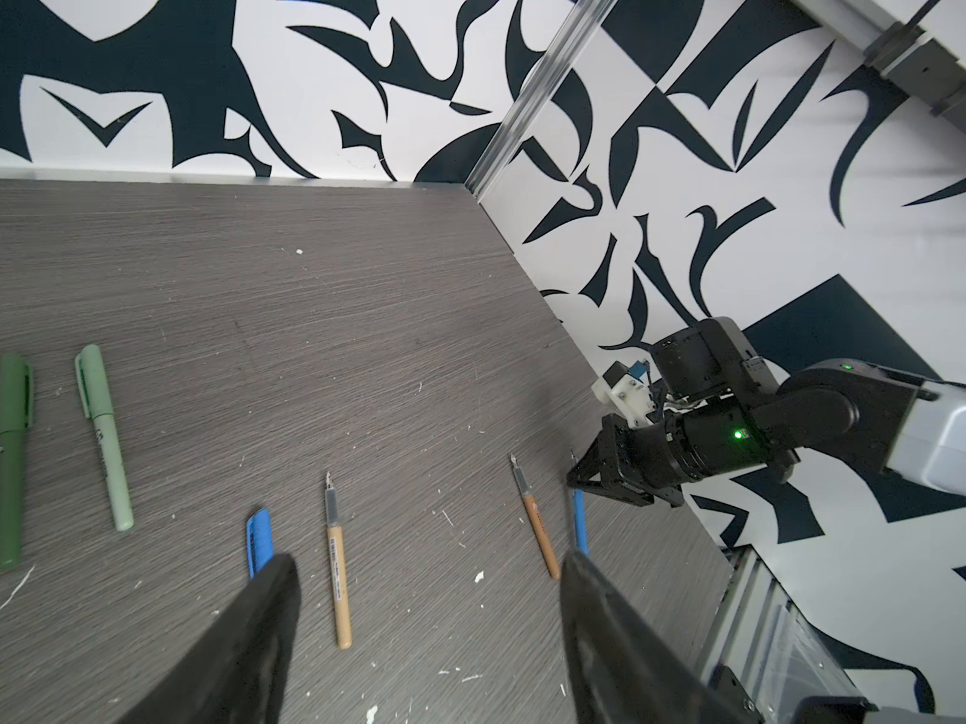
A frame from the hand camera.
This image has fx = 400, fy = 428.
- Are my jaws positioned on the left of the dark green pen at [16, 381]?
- No.
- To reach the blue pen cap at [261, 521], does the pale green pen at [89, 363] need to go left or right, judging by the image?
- Right.
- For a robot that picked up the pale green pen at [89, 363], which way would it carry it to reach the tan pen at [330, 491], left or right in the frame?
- Right.
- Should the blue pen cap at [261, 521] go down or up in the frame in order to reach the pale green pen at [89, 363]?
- Up.
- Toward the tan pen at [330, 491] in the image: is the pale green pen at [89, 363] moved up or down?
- Down.
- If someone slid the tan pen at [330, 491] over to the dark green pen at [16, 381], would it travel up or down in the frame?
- Up.
